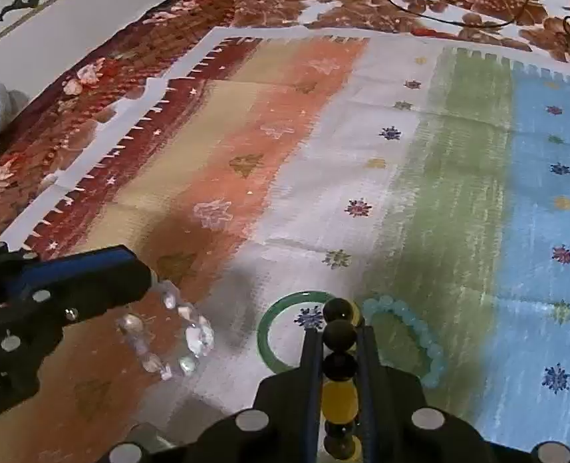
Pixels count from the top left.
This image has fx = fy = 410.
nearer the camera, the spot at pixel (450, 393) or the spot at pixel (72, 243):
the spot at pixel (450, 393)
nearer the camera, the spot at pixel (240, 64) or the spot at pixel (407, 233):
the spot at pixel (407, 233)
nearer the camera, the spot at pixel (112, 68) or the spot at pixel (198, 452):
the spot at pixel (198, 452)
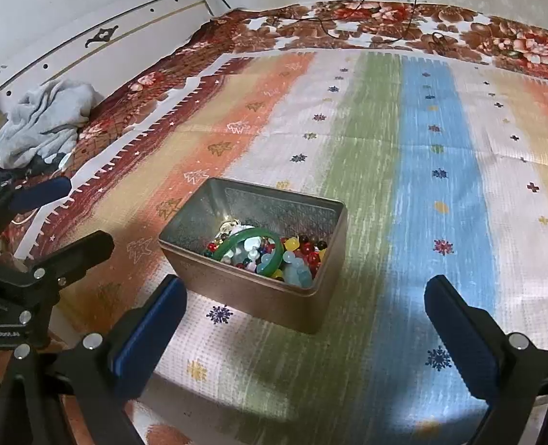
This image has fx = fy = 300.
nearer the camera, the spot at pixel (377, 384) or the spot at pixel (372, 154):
the spot at pixel (377, 384)
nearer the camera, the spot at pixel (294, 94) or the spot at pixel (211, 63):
the spot at pixel (294, 94)
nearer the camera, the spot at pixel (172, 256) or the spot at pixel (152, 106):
the spot at pixel (172, 256)
